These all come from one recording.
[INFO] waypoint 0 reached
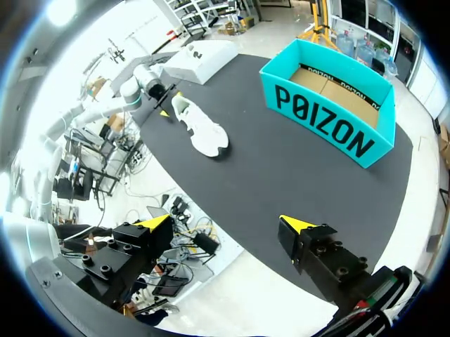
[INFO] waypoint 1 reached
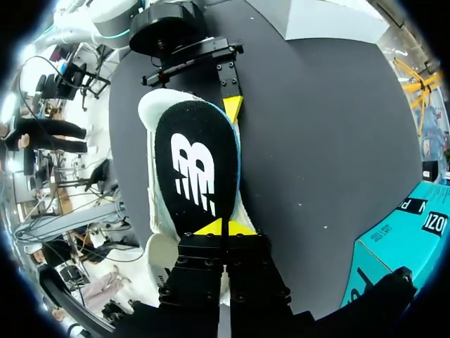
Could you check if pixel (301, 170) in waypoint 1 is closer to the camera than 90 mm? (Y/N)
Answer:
N
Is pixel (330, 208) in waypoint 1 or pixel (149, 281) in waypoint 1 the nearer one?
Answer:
pixel (330, 208) in waypoint 1
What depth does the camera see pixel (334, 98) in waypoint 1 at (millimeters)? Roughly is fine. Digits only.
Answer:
164
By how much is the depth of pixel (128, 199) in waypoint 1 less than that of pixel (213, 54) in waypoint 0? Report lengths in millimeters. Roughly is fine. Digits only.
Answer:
322
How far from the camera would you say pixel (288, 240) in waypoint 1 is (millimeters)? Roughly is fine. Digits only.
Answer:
187
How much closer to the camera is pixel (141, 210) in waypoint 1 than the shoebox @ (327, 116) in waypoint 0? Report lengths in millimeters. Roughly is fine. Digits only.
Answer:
55
